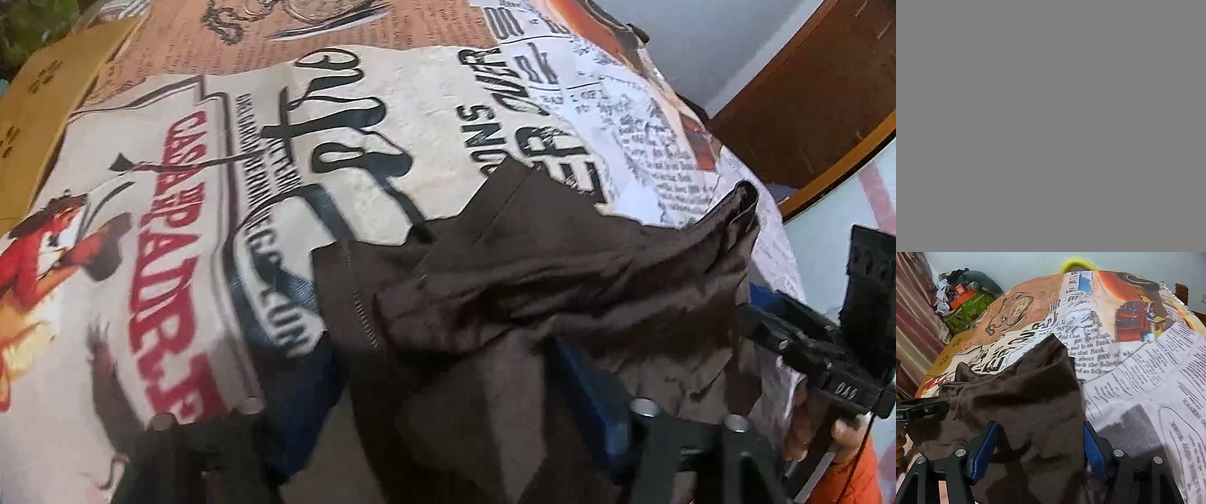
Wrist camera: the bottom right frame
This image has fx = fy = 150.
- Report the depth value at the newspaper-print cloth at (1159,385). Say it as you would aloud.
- Eleven centimetres
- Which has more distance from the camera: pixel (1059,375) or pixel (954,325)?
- Pixel (954,325)
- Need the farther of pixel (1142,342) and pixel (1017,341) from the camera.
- Pixel (1017,341)
